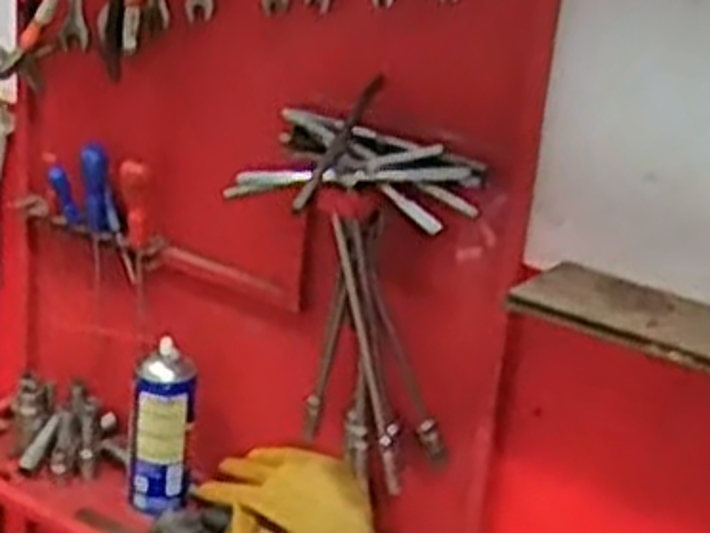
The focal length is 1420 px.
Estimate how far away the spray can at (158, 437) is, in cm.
143.9
